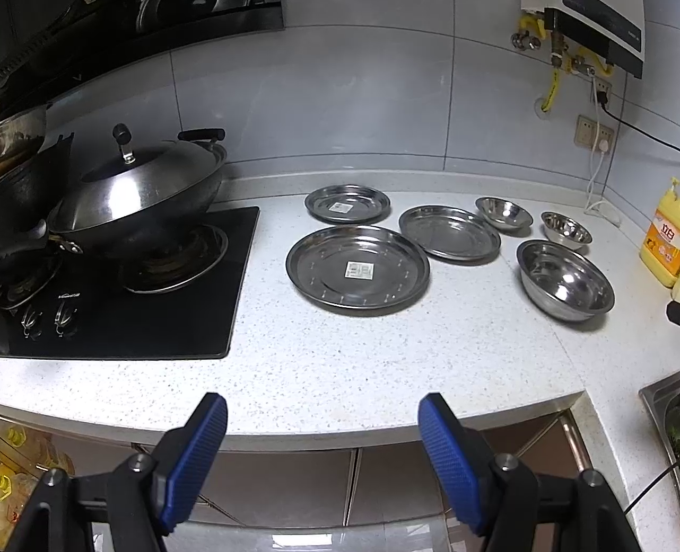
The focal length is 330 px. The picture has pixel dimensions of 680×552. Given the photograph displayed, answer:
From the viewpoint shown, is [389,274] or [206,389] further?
[389,274]

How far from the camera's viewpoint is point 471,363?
33.4cm

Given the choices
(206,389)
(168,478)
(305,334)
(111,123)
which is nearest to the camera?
(168,478)

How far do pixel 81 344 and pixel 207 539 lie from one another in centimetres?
74.4

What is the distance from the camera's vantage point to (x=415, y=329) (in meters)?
0.38

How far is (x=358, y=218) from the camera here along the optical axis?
589 mm

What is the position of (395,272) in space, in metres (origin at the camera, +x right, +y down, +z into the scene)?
(0.080, -0.006, 0.466)

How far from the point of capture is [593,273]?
41.7 cm

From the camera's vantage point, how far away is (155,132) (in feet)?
1.93

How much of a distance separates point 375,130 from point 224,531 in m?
1.13

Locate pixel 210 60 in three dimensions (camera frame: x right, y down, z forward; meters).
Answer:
(-0.252, -0.448, 0.517)

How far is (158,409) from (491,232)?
586mm

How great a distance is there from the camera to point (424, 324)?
1.260ft

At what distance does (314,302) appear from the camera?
41.7 cm

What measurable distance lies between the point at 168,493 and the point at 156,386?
0.999ft

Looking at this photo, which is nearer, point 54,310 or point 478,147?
point 54,310

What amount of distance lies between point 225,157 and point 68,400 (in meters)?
0.41

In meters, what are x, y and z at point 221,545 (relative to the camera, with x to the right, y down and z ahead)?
(-0.334, 0.768, 0.644)

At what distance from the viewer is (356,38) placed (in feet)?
1.71

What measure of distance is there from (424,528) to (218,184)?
1.00 metres

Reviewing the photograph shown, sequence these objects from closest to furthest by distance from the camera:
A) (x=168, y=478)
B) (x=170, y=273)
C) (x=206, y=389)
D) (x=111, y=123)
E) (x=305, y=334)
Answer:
(x=168, y=478) → (x=206, y=389) → (x=305, y=334) → (x=170, y=273) → (x=111, y=123)

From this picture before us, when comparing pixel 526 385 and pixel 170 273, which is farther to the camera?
pixel 170 273

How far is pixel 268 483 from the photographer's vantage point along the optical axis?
0.42m
